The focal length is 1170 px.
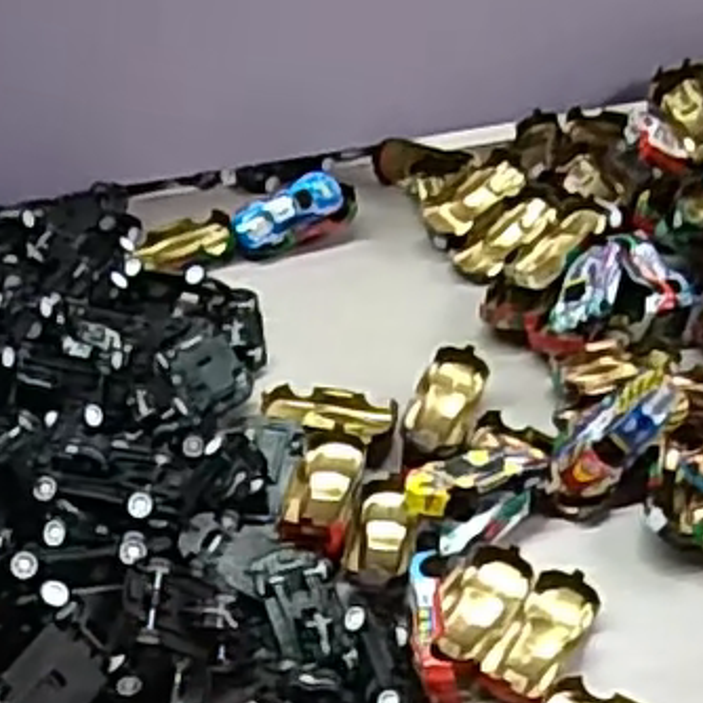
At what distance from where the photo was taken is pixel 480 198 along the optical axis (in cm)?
64.9

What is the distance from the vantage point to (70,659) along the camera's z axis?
0.402 metres

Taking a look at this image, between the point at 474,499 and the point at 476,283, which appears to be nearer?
the point at 474,499

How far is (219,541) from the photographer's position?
0.475 m

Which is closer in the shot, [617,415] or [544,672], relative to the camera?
[544,672]

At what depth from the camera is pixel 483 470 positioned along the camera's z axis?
48.6 centimetres

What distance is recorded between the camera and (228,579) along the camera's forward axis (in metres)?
0.463

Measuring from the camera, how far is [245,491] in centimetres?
49.2

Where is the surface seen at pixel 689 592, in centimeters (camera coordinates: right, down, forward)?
(13.5, 9.7, 47.5)

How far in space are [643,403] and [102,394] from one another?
0.238 metres

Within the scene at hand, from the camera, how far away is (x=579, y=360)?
56.4cm

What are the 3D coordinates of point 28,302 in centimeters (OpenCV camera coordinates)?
(-15.1, -2.3, 54.6)

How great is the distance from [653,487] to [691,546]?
3.1 cm

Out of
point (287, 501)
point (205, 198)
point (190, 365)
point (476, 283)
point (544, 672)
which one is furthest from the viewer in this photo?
point (205, 198)

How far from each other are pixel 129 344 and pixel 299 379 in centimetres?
8.4

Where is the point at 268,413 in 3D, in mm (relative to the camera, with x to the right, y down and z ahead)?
(-39, 29, 546)

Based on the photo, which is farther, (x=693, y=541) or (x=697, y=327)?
(x=697, y=327)

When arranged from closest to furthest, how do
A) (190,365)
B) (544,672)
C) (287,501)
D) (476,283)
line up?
(544,672), (287,501), (190,365), (476,283)

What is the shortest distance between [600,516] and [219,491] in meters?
0.163

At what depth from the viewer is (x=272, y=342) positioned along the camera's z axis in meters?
0.584

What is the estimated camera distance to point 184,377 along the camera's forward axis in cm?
55.2

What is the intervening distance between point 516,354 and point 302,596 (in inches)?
7.13

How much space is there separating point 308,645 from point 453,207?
0.947 ft
